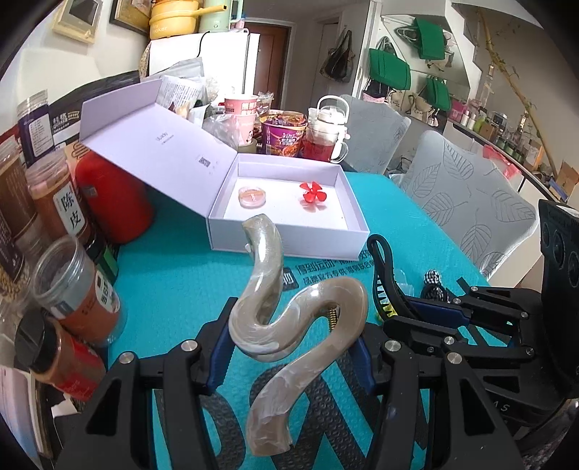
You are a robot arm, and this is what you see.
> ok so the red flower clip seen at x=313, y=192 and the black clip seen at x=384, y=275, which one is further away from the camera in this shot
red flower clip
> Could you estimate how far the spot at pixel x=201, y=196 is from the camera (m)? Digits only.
0.282
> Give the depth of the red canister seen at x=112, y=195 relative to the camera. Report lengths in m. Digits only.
0.238
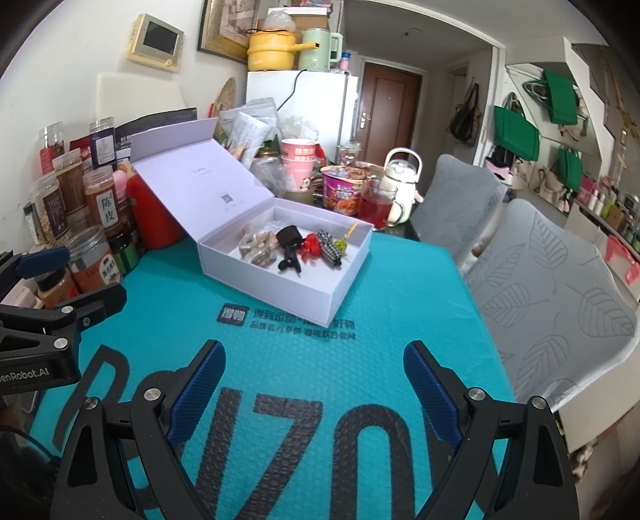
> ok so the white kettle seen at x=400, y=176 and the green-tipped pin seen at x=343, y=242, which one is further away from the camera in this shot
white kettle
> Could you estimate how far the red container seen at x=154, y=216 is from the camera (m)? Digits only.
0.386
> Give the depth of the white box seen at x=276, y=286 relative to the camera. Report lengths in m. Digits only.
0.318
